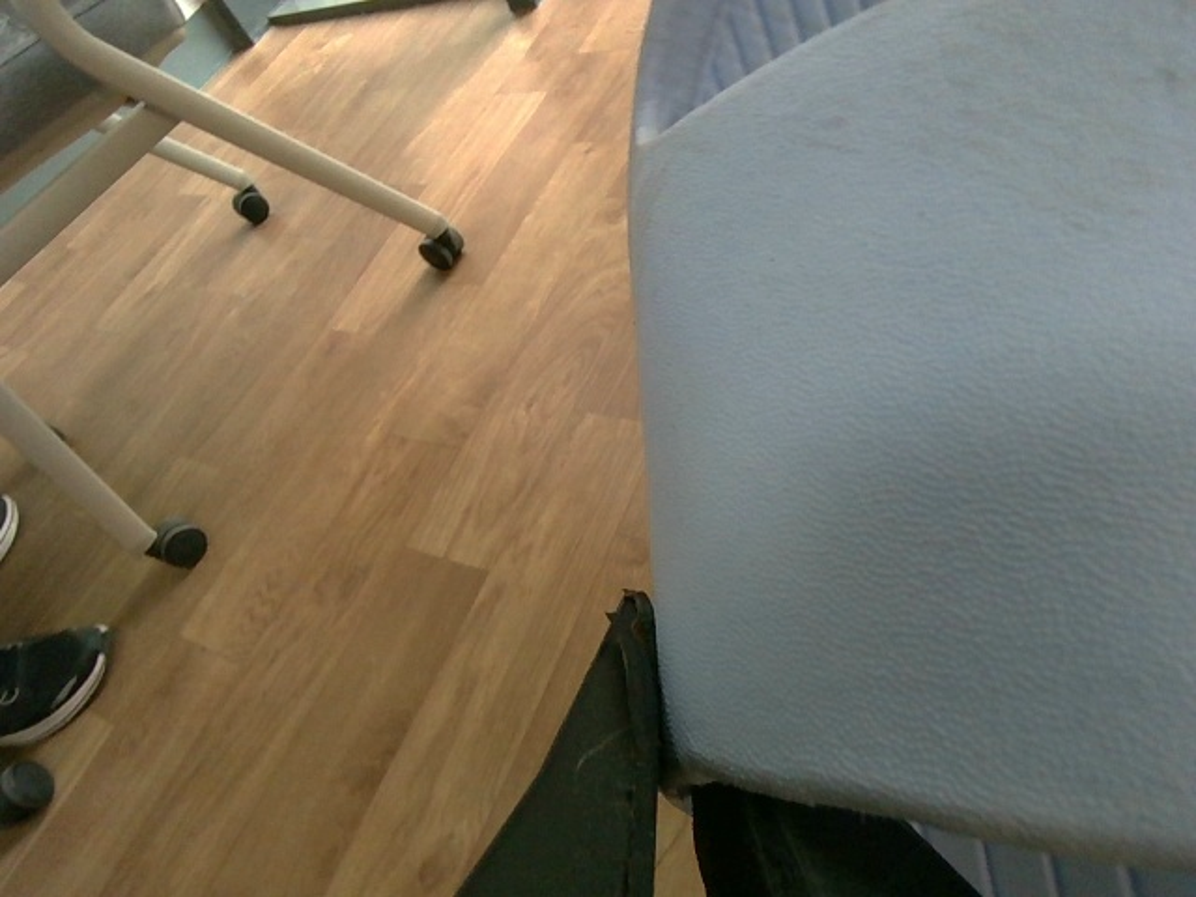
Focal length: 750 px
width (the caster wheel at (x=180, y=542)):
0.052 metres
